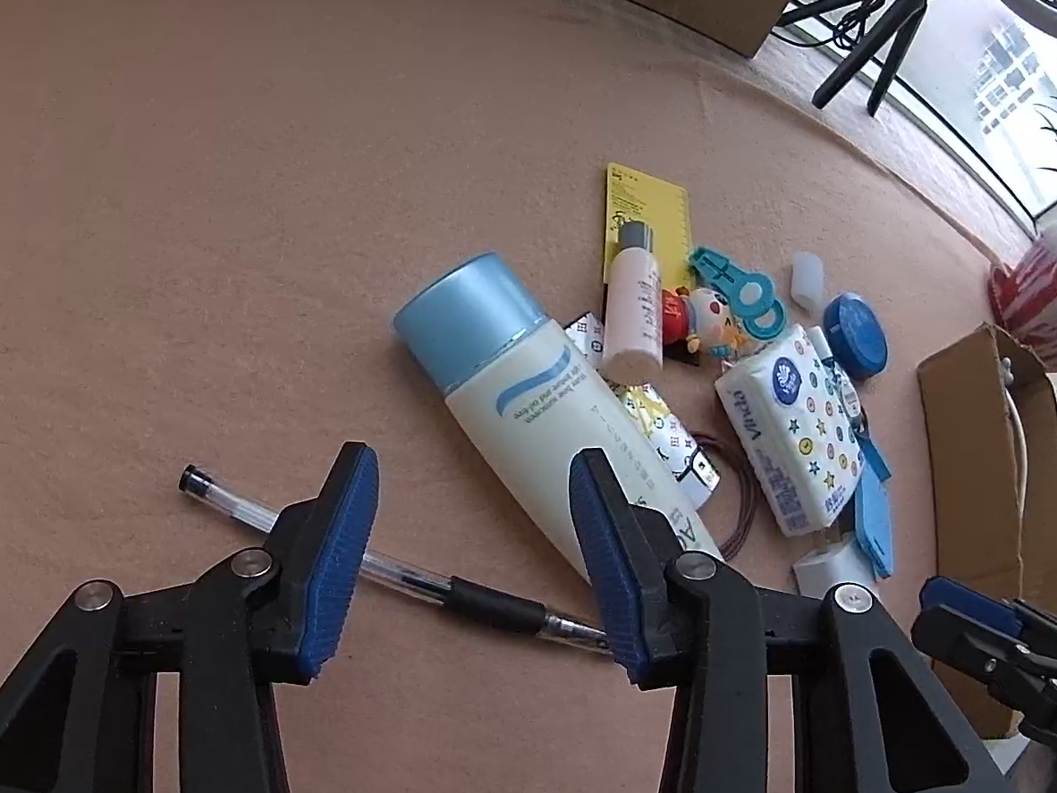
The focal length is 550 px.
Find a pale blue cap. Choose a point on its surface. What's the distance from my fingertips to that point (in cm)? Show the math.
Where the fingertips would meet: at (471, 462), depth: about 13.1 cm
Pale blue cap: at (477, 310), depth: about 15.8 cm
Ahead = object depth - fingertip depth = 15.8 - 13.1 = 2.7 cm
Right of the fingertips: about 0.2 cm
Down from the fingertips: about -3.7 cm
Straight-line distance = sqrt(ahead^2 + right^2 + down^2) = sqrt(2.7^2 + 0.2^2 + (-3.7)^2) = 4.6 cm
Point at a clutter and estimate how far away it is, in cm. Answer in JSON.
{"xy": [790, 423], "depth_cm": 17.7}
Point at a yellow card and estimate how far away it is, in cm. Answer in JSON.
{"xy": [631, 193], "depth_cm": 23.8}
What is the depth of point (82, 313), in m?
0.145
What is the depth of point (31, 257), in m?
0.144
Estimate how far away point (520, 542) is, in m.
0.161
